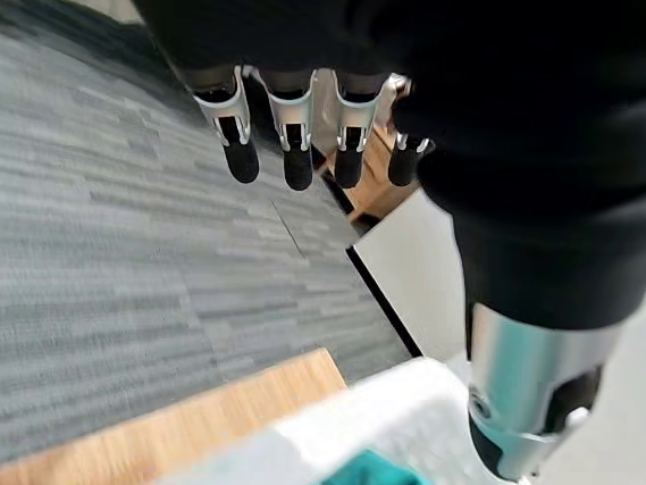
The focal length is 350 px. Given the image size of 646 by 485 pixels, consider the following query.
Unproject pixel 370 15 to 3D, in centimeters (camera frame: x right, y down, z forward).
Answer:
(0.8, -3.9, 6.3)

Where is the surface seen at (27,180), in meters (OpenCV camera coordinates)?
(-0.588, -0.124, 0.745)

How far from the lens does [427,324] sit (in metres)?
1.321

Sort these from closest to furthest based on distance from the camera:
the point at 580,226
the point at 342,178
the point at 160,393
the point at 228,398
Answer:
the point at 580,226, the point at 342,178, the point at 228,398, the point at 160,393

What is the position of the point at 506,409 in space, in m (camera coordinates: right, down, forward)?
(0.048, 0.044, 0.088)

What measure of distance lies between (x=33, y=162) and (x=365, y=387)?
902mm

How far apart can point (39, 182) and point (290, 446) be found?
0.875 m

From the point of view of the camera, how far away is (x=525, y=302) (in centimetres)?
7.3

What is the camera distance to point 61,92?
3.143 feet

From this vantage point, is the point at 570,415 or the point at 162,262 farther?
the point at 162,262

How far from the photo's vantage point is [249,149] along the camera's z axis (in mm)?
160

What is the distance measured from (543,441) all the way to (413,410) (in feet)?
0.342

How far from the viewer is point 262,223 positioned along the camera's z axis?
1.214 m

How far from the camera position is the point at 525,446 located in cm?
9.3

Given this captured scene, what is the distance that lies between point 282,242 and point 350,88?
1097 millimetres

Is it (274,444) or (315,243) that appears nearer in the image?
(274,444)

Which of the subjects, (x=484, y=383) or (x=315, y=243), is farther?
(x=315, y=243)

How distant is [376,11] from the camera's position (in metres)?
0.062

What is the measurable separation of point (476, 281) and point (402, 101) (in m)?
0.043

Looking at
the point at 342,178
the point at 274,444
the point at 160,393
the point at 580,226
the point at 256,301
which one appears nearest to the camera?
the point at 580,226

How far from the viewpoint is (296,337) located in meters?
0.968

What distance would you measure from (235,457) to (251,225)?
1.077 metres

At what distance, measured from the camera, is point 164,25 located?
7.8cm
